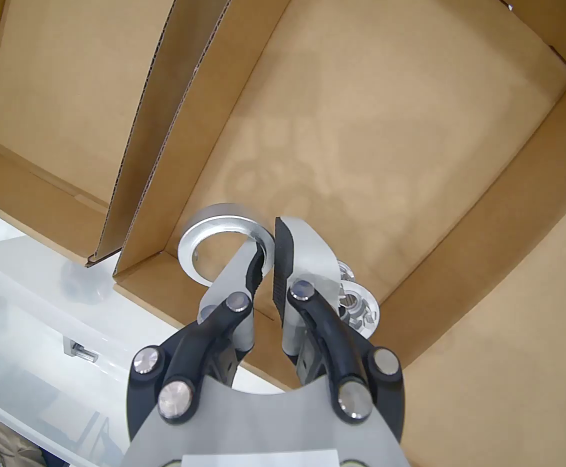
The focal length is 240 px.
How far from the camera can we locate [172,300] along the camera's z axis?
0.609 feet

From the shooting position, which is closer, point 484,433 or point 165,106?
point 165,106

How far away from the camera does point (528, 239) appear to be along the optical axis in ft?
0.465

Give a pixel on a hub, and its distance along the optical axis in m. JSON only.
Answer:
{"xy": [359, 309], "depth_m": 0.168}

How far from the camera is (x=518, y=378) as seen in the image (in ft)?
0.512

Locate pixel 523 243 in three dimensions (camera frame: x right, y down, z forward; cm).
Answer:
(14.9, 0.7, 14.3)

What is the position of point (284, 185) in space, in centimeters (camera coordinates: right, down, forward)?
(0.1, -3.8, 19.9)

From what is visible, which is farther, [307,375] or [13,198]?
[13,198]

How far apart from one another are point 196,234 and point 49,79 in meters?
0.225

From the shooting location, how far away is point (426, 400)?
0.574ft

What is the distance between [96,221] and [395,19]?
0.278m

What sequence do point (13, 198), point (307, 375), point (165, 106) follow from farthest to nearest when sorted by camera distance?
point (13, 198), point (165, 106), point (307, 375)

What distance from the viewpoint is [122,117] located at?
0.193 meters

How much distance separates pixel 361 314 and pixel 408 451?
0.424 ft

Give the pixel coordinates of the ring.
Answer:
(224, 250)

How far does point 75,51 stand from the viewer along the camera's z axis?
0.176 meters

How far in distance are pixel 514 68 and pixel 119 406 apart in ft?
1.702

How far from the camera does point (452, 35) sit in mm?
148

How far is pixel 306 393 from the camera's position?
0.204 feet
